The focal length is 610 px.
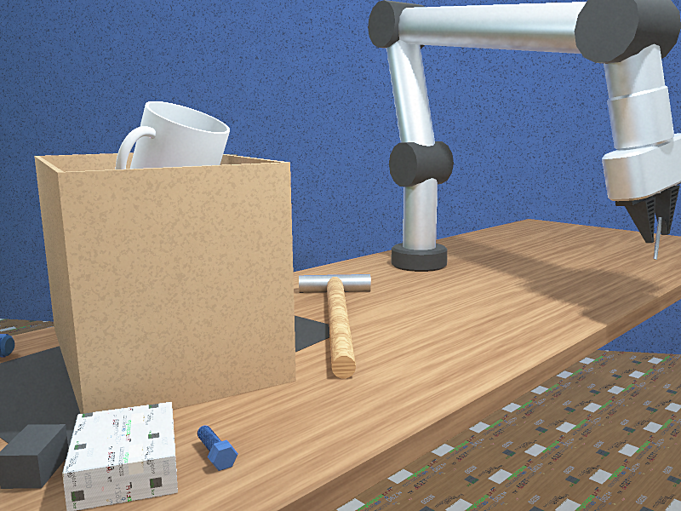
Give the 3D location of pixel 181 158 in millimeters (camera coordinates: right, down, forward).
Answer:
(-165, -100, 630)

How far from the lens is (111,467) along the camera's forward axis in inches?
16.30

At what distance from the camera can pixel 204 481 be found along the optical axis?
446mm

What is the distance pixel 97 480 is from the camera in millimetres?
413

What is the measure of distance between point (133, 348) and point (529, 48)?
2.024 feet

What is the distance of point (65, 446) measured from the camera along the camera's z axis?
1.566ft

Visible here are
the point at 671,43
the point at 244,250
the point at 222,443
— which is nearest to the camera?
the point at 222,443

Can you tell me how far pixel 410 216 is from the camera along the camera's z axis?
106.6cm

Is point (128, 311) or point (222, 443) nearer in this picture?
point (222, 443)

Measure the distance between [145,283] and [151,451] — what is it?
153 millimetres

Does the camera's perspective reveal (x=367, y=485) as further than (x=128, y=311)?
No

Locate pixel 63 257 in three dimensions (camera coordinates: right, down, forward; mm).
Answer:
(-238, 2, 520)

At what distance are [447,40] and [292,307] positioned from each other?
0.544 m

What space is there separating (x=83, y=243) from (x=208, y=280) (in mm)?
111

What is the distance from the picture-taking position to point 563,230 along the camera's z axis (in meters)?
1.447

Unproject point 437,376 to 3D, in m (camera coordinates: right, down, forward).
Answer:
(0.100, 0.125, 0.625)

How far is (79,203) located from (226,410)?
0.223 meters

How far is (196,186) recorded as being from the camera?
531mm

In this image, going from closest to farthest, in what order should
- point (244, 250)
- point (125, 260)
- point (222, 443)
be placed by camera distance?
point (222, 443)
point (125, 260)
point (244, 250)

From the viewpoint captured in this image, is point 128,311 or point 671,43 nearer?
point 128,311

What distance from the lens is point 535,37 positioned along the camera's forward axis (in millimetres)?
766

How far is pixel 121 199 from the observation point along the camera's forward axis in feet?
1.647

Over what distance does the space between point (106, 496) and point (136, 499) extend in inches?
0.78
